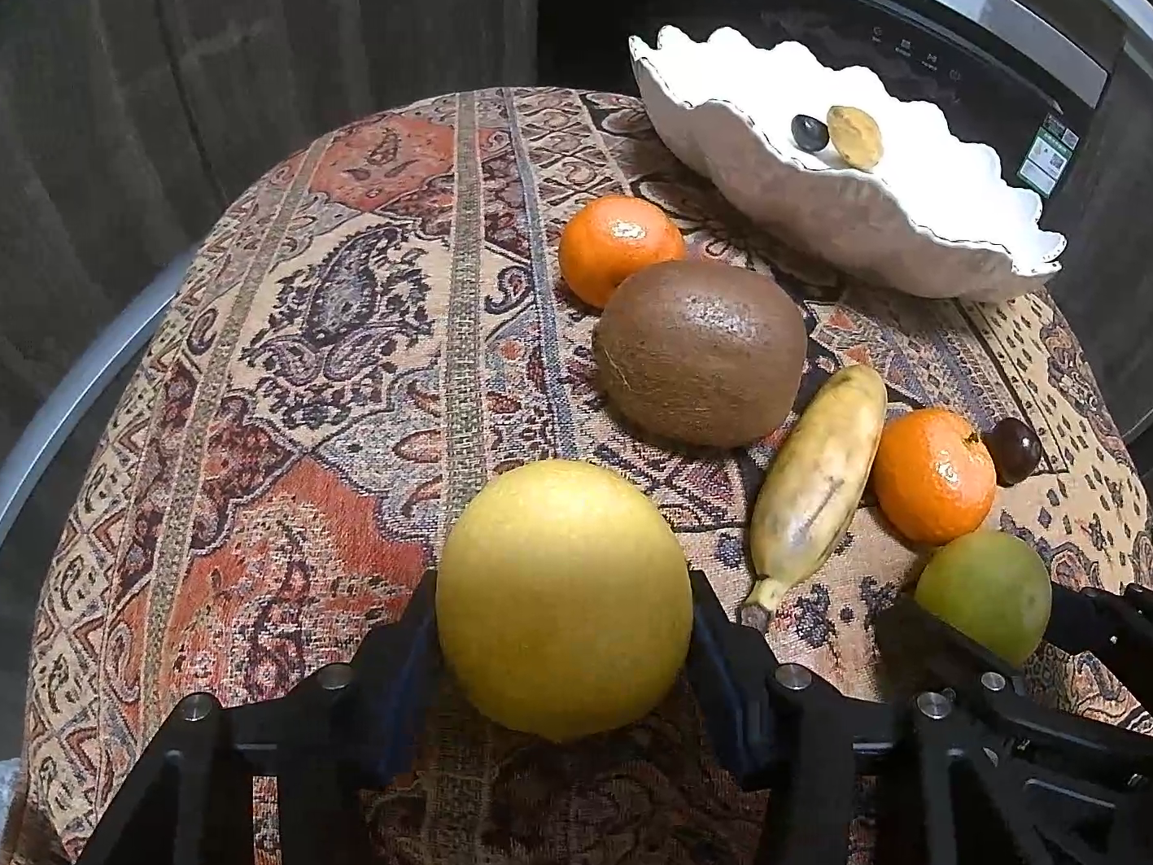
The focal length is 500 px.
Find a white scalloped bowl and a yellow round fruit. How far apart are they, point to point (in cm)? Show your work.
White scalloped bowl: at (959, 251), depth ≈ 13.9 cm
Yellow round fruit: at (561, 570), depth ≈ 8.5 cm
Difference in the image plane ≈ 18.5 cm
Depth difference = 13.9 - 8.5 = 5.4 cm
Total distance = √(difference in the image plane² + depth difference²) = √(18.5² + 5.4²) = 19.3 cm
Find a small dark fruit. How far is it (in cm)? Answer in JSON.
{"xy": [810, 133], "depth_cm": 25.9}
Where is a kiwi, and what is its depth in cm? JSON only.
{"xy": [697, 347], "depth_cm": 12.5}
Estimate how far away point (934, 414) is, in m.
0.13
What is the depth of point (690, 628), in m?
0.09
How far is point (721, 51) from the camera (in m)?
0.26
